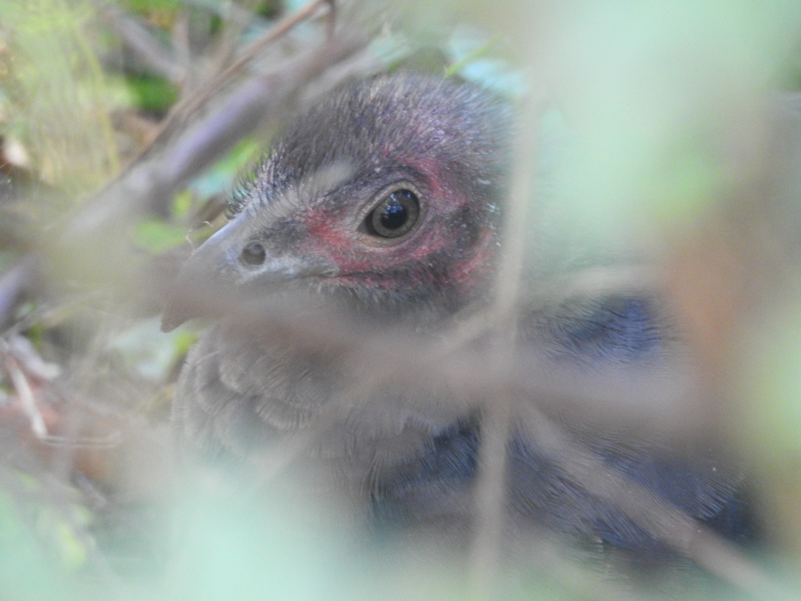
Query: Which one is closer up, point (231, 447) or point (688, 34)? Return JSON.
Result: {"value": "point (688, 34)"}
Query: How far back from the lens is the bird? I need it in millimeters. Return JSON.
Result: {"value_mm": 278}
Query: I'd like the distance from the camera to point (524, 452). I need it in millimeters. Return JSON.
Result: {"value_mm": 258}
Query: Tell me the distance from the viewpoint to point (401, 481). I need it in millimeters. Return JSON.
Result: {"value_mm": 261}
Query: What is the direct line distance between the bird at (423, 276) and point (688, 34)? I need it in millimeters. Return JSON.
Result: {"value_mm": 126}
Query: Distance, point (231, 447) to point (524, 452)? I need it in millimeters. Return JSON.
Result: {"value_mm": 64}
